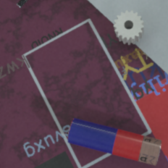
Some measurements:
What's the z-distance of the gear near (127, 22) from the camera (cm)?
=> roughly 30.4 centimeters
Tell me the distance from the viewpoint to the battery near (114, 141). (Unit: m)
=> roughly 0.294 meters
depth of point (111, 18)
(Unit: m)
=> roughly 0.320 meters
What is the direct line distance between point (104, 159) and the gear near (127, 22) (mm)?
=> roughly 102 millimeters
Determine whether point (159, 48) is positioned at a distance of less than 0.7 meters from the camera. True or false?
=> true
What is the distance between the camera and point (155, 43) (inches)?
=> roughly 12.3 inches
